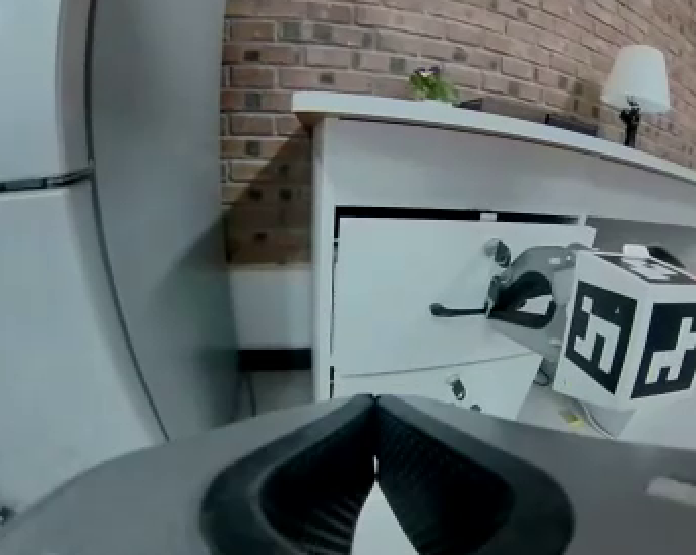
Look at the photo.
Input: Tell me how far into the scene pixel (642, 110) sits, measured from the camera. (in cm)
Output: 62.0 cm.
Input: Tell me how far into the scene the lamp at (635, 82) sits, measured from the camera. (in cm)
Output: 54.7 cm.
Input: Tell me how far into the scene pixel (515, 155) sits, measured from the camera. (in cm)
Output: 26.3 cm.
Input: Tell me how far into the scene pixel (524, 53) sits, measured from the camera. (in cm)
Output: 68.3 cm.
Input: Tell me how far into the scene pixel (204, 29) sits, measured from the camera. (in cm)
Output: 43.5 cm.
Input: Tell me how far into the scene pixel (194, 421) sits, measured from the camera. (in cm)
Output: 47.6 cm.
